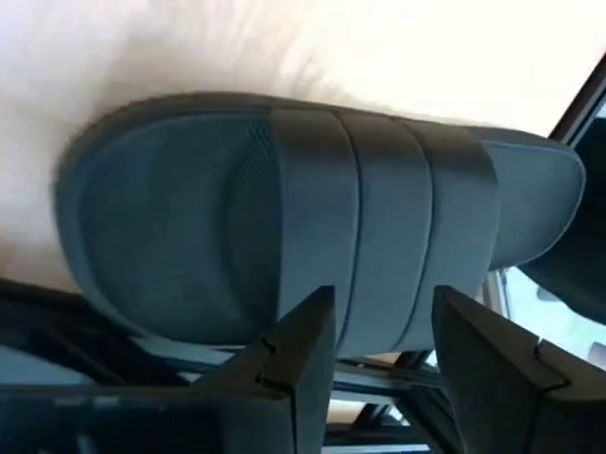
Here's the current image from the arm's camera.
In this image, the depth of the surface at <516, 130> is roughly 24.1 cm.
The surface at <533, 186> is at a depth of 23.3 cm.
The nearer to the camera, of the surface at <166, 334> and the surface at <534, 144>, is the surface at <166, 334>.
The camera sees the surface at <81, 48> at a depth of 12.8 cm.
